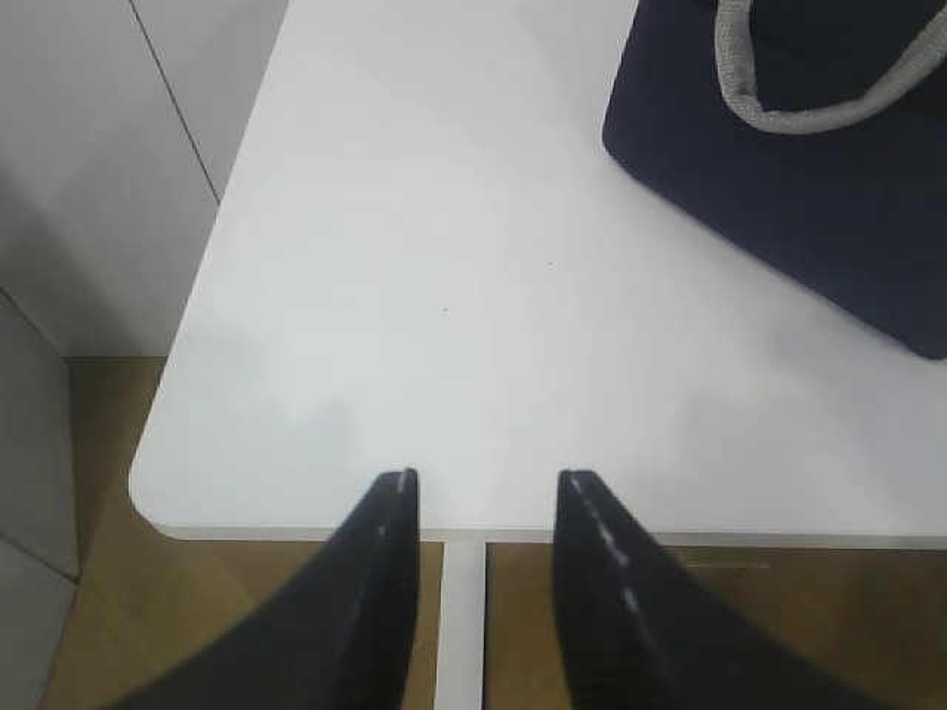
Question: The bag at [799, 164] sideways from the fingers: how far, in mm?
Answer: The side offset from the fingertips to the bag at [799, 164] works out to 141mm to the right.

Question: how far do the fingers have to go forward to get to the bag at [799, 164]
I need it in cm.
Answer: The axial distance from the jaws to the bag at [799, 164] is 23.4cm.

